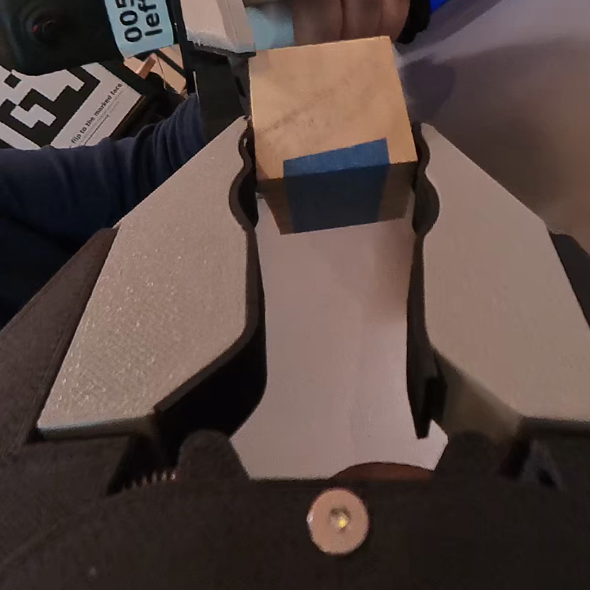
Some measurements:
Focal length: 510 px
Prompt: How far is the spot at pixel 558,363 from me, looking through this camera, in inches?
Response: Around 2.8 in.

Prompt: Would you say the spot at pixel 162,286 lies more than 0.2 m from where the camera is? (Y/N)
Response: N

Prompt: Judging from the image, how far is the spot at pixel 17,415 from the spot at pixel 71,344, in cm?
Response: Around 1.1 cm, point to point.

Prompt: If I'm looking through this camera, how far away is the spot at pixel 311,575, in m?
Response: The depth is 0.054 m.

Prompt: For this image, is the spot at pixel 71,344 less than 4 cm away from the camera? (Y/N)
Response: N

